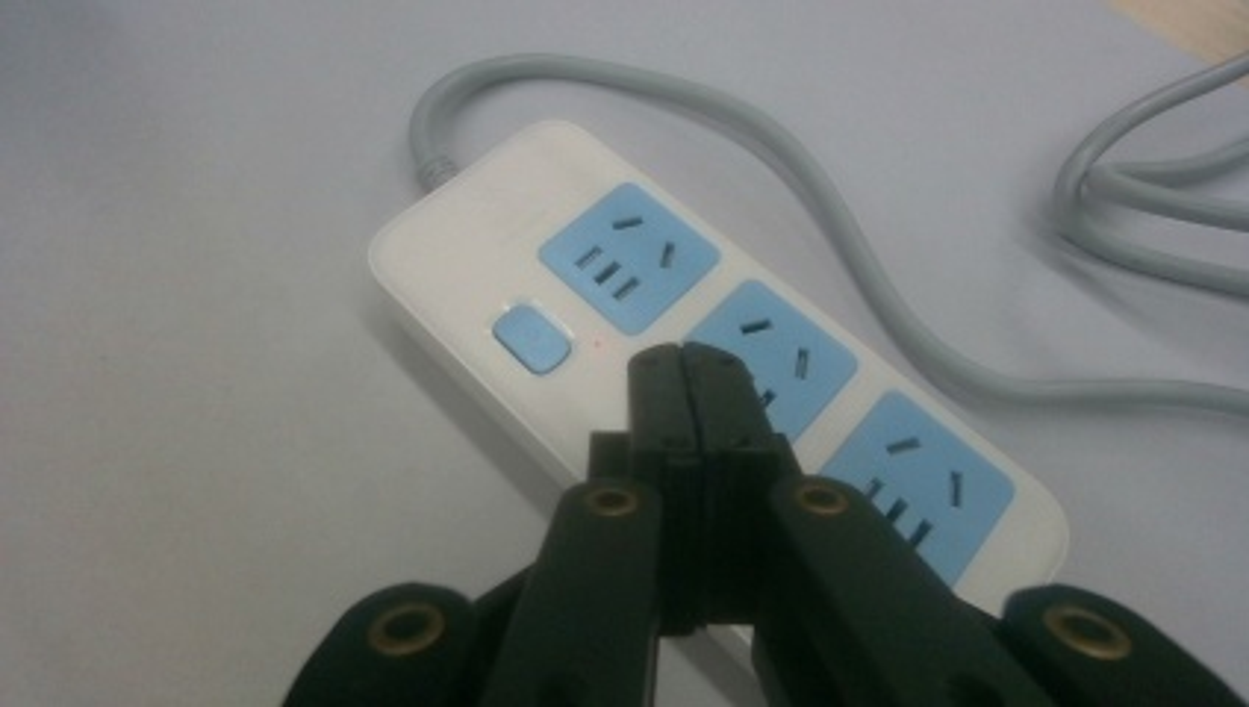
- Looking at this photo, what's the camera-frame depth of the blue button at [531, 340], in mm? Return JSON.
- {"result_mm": 147}
